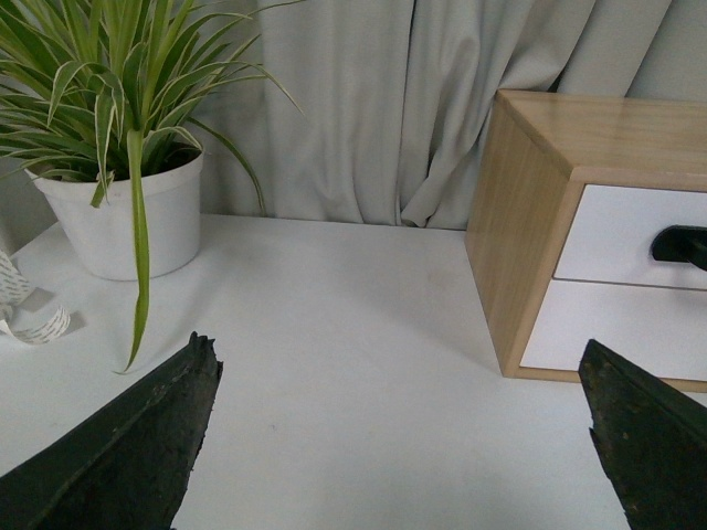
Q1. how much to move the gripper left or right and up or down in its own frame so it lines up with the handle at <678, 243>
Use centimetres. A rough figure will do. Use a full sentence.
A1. The in-plane displacement from the gripper axis to the handle at <678, 243> amounts to 23cm right and 7cm down.

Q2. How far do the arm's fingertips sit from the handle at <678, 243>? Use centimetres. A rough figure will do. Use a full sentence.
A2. Right now, the handle at <678, 243> is 31cm from the gripper tips.

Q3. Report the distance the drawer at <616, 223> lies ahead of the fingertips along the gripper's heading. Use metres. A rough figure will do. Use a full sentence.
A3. The axial distance from the jaws to the drawer at <616, 223> is 0.21m.

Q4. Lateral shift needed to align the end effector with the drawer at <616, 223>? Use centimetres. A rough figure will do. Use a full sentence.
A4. To line the gripper up with the drawer at <616, 223>, it needs to move 18cm right.

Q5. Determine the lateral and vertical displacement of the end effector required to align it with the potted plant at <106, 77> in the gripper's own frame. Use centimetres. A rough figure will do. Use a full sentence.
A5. The alignment correction needed for the potted plant at <106, 77> in gripper coordinates is 19cm left and 3cm up.

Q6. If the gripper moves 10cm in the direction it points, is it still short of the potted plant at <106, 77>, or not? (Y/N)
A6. Y

